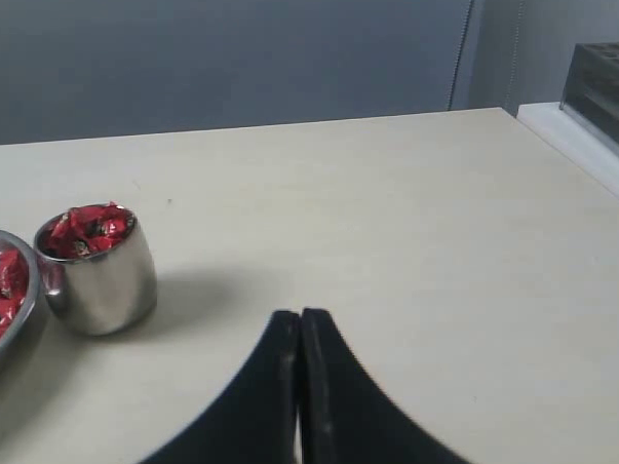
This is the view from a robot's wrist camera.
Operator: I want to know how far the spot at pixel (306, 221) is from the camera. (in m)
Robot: 0.487 metres
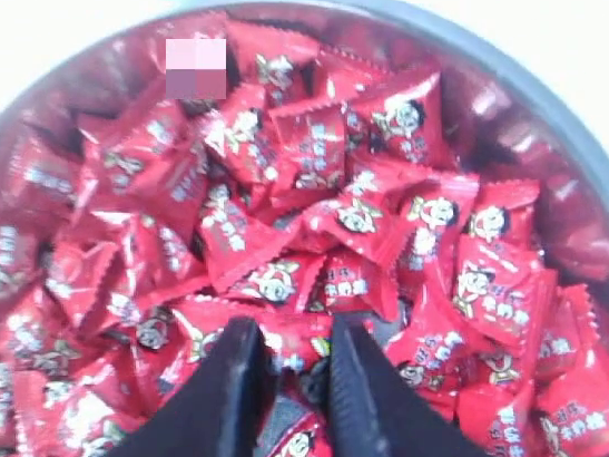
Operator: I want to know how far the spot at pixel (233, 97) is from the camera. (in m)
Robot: 0.193 metres
